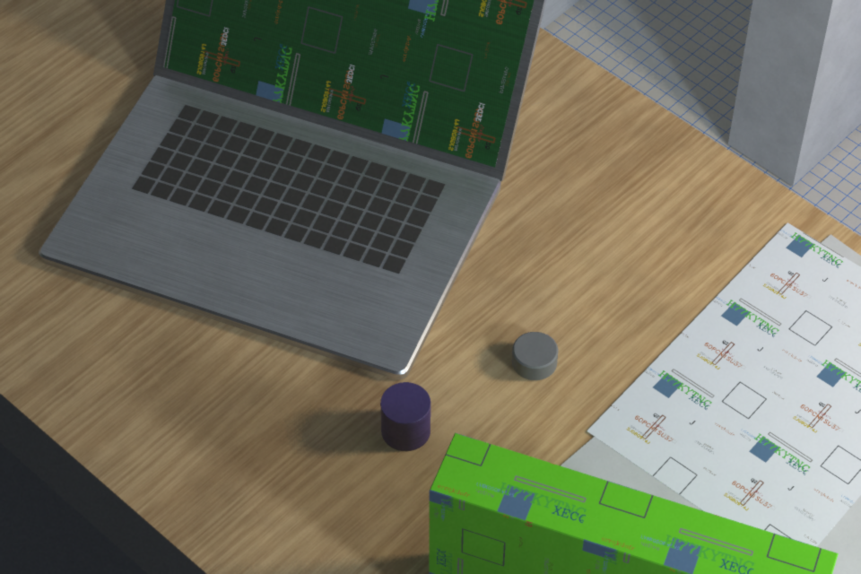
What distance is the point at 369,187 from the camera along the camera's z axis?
6.237 ft

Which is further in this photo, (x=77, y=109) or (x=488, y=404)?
(x=77, y=109)

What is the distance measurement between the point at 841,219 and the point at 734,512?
1.098 meters

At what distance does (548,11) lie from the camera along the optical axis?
2.915m

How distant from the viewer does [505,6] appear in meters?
1.861

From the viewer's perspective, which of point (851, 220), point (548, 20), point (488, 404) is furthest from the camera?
point (548, 20)

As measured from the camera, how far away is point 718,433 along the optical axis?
1.752 metres

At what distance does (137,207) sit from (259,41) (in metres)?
0.197

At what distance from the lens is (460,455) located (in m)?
1.535

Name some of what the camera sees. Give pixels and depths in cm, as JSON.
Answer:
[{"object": "laptop", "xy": [308, 167], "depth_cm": 191.6}, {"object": "cylinder", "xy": [405, 416], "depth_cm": 171.3}]

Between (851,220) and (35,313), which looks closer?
(35,313)

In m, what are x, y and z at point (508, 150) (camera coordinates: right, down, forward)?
(0.071, -0.124, 1.898)

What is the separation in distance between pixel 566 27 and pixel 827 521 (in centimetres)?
136.6

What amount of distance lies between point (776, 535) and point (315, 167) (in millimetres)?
621

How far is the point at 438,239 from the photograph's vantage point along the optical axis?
1.865 m

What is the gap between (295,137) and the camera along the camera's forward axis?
193.9 cm

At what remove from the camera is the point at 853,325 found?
182.1 cm

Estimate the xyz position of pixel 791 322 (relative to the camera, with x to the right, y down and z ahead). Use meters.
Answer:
(0.315, 0.031, 1.823)
